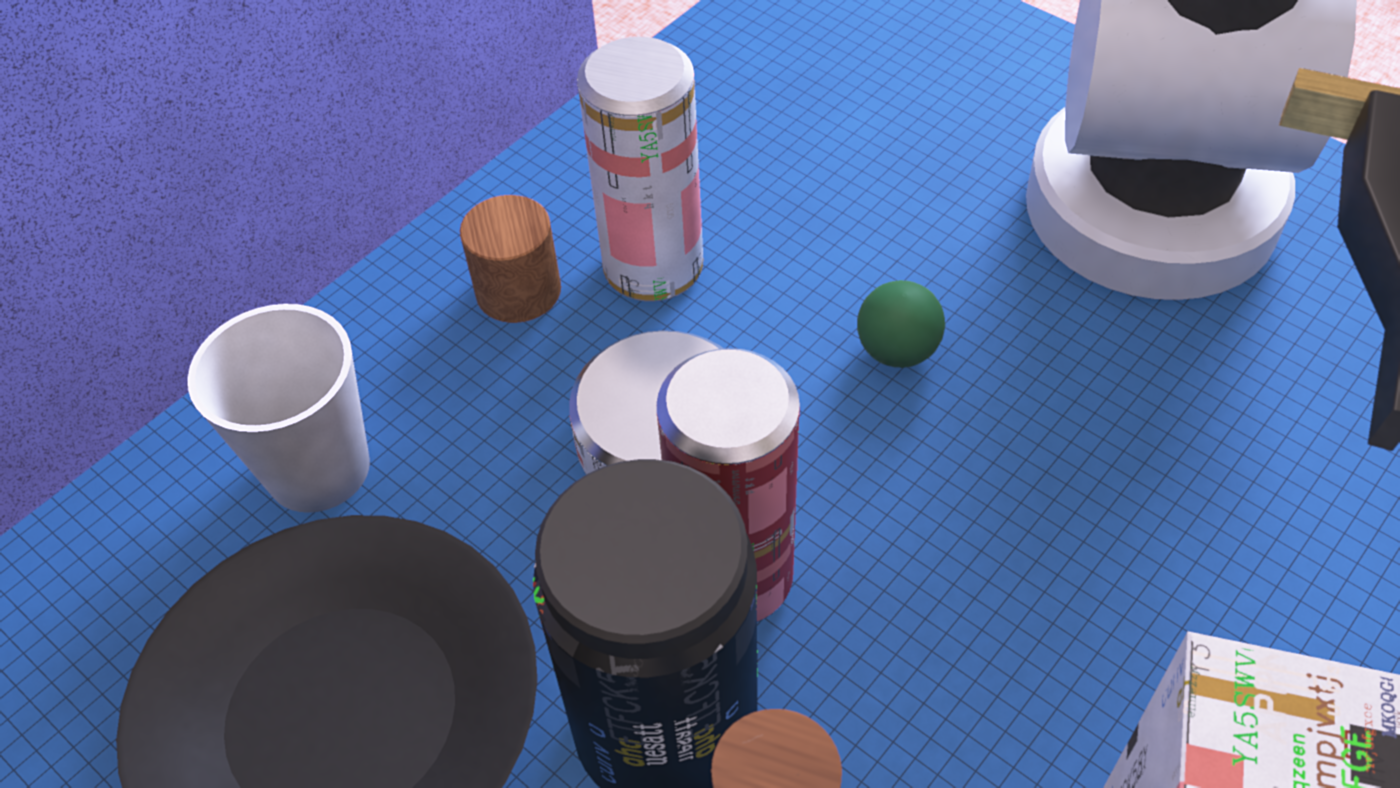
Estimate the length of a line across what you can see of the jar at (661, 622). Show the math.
Real size ~ 7.2 cm
Opposite edges: (541, 624), (756, 622)
Size in pixels = sqrt((756 - 541)**2 + (624 - 622)**2) = 215 px
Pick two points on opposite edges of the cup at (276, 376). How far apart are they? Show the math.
Real size ~ 9.4 cm
Opposite edges: (229, 321), (364, 479)
Size in pixels = sqrt((364 - 229)**2 + (479 - 321)**2) = 208 px
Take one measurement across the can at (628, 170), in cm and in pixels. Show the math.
Real size ~ 5.1 cm
Opposite edges: (590, 173), (698, 165)
Size in pixels = sqrt((698 - 590)**2 + (173 - 165)**2) = 108 px
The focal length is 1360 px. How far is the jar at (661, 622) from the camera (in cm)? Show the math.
Distance = focal length * real size / size in pixels = 1360 * 7.2 / 215 = 45.5 cm
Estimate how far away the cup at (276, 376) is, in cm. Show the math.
Distance = focal length * real size / size in pixels = 1360 * 9.4 / 208 = 61.5 cm
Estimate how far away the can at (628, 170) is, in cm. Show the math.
Distance = focal length * real size / size in pixels = 1360 * 5.1 / 108 = 64.2 cm
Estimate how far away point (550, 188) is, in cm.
75.9
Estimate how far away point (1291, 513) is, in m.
0.615
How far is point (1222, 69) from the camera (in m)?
0.602
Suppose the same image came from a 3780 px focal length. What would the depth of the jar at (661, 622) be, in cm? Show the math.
Distance = focal length * real size / size in pixels = 3780 * 7.2 / 215 = 126.6 cm
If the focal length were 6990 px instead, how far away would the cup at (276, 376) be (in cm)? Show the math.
Distance = focal length * real size / size in pixels = 6990 * 9.4 / 208 = 315.9 cm
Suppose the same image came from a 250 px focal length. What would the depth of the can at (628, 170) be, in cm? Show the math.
Distance = focal length * real size / size in pixels = 250 * 5.1 / 108 = 11.8 cm
